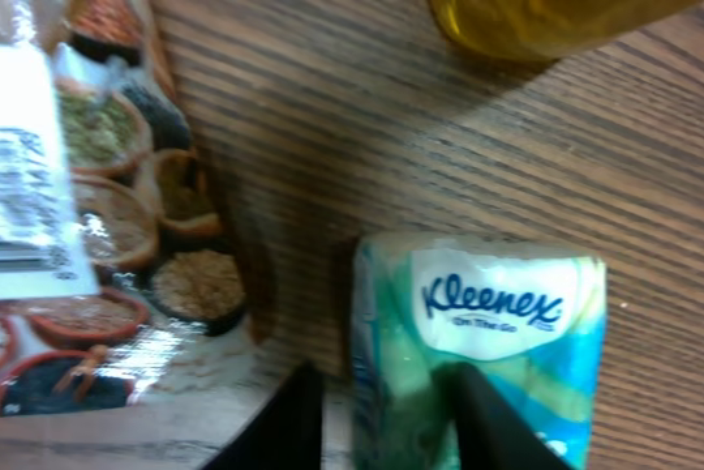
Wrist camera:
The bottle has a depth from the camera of 8.3 centimeters.
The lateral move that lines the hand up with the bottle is 2.3 centimeters to the right.
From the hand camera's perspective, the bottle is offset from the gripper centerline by 7.3 centimeters up.
